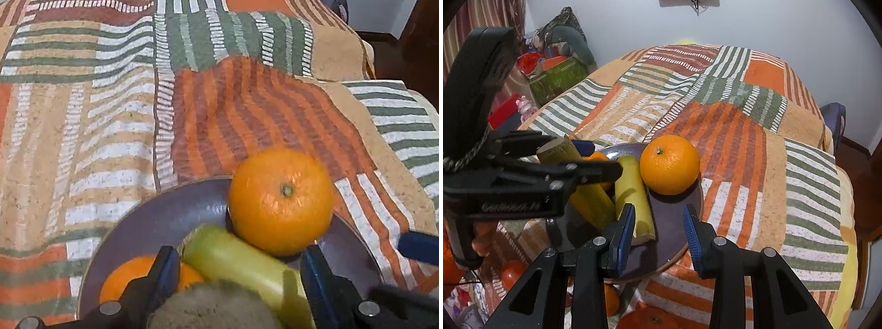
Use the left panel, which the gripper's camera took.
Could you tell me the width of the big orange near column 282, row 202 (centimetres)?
6.4
